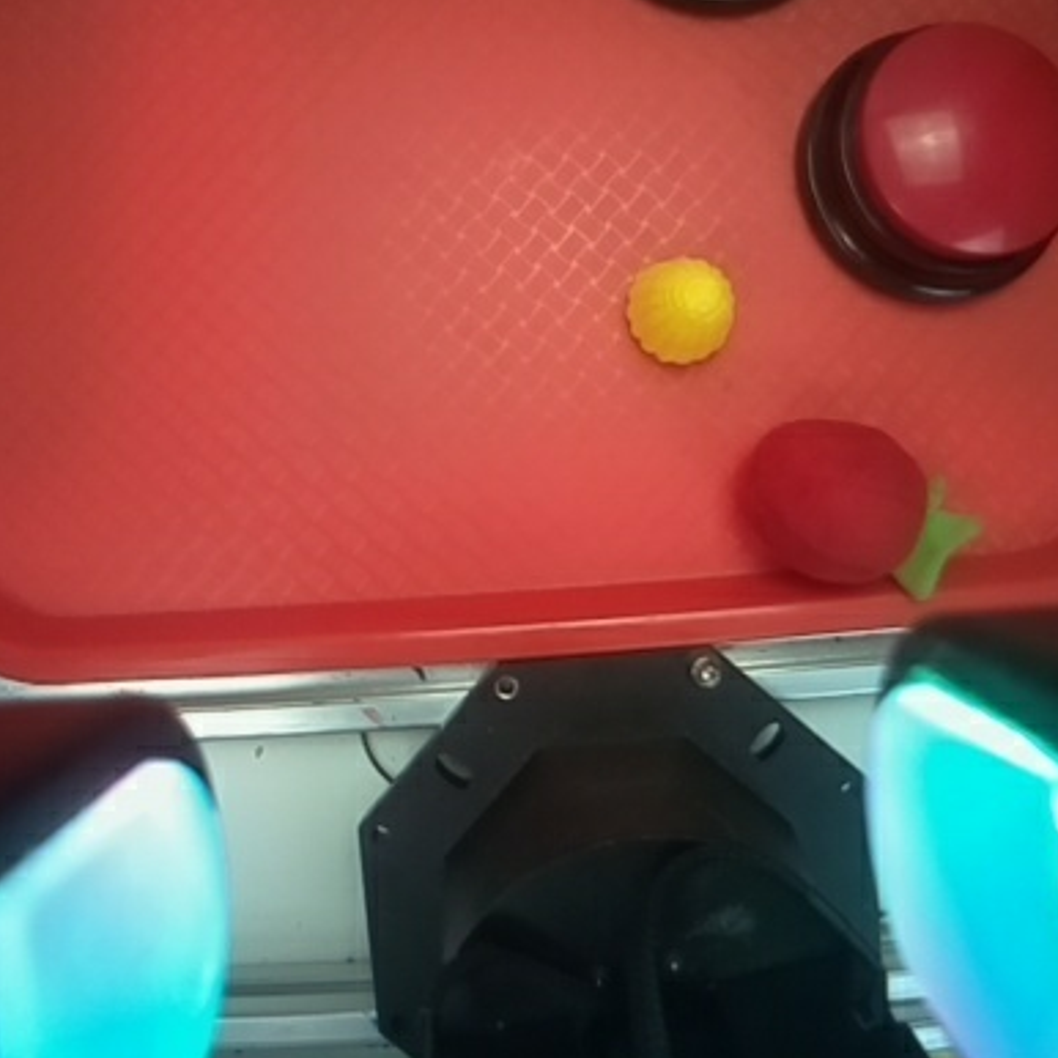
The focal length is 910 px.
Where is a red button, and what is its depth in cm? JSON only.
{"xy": [971, 149], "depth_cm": 25.2}
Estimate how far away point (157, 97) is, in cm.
28.8
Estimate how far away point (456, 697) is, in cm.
28.4
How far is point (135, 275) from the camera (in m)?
0.285
